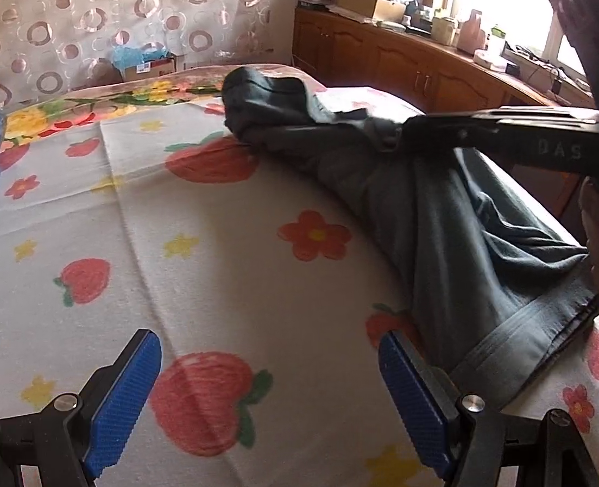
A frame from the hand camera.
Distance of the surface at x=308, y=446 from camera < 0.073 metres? Nope
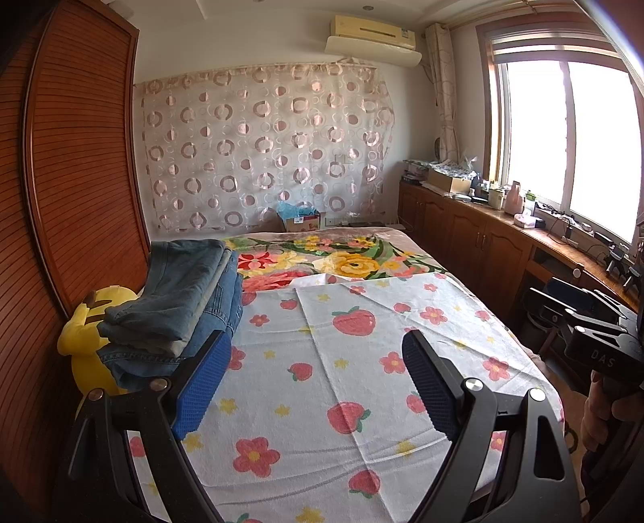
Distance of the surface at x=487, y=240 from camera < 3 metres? Yep
